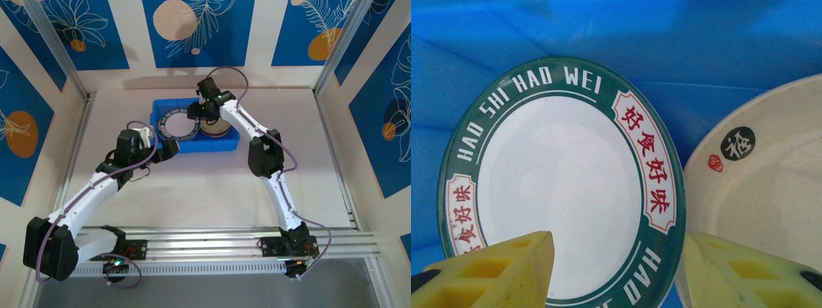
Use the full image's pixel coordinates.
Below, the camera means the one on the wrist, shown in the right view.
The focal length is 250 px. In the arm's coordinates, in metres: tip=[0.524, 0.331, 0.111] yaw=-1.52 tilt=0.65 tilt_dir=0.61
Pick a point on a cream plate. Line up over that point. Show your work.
Cream plate: at (770, 192)
Going straight down, the gripper lands at: (657, 217)
Offset right in the image ≈ 0.060 m
Offset up in the image ≈ 0.017 m
Image right, in the arm's axes = (cos(yaw), sin(yaw)) = (cos(-1.52), sin(-1.52)) = (0.051, -0.999)
Image up, in the arm's axes = (-sin(yaw), cos(yaw)) = (0.999, 0.051)
Move = offset right × image right + offset up × image up = 0.060 × (0.051, -0.999) + 0.017 × (0.999, 0.051) = (0.020, -0.059) m
New position = tip + move = (0.524, 0.331) + (0.020, -0.059) = (0.544, 0.272) m
Distance to move = √(0.020² + (-0.059)²) = 0.062 m
Already lined up (within 0.02 m)? 0.062 ≥ 0.02, so no
